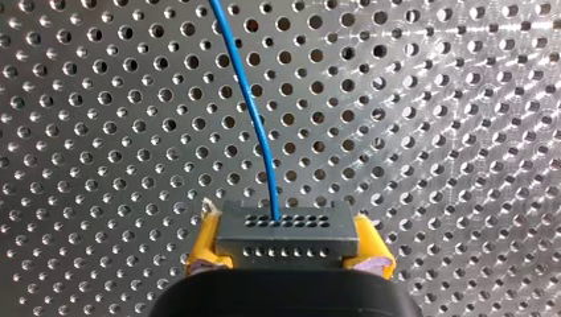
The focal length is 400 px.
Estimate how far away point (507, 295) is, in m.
0.30
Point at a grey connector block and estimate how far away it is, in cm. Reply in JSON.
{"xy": [308, 241], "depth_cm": 12.3}
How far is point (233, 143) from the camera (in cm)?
27.2
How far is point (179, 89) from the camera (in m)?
0.26
